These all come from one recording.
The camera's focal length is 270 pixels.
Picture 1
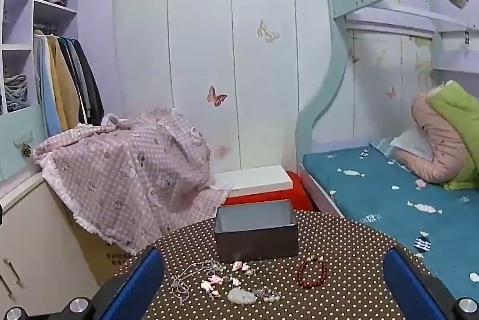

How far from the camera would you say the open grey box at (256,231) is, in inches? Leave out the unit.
17.4
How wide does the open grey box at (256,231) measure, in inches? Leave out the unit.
5.5
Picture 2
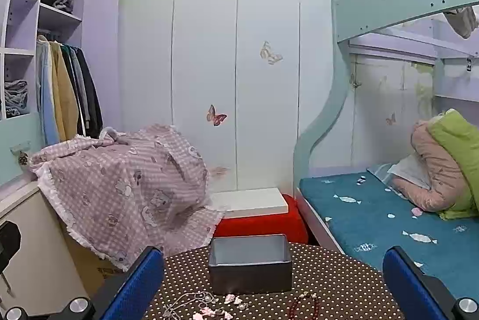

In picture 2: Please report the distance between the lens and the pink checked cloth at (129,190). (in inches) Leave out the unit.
34.8
